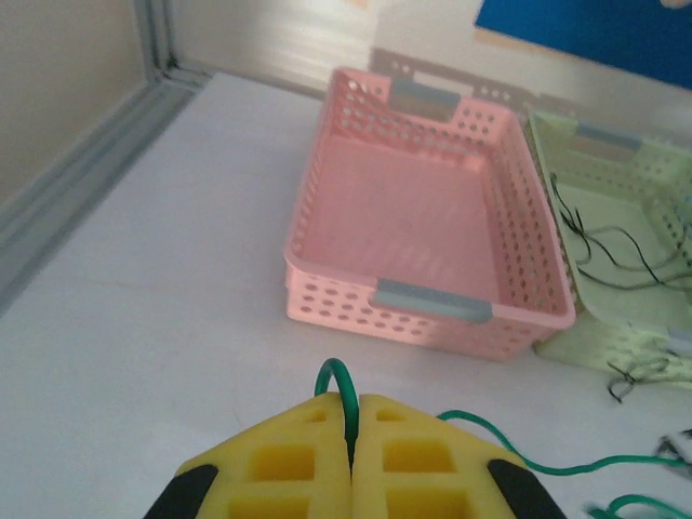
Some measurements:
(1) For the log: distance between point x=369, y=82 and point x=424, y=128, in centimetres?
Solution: approximately 8.4cm
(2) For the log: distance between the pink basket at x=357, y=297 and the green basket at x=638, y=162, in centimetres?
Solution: approximately 42.4cm
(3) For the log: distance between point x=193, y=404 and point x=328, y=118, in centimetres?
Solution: approximately 29.1cm
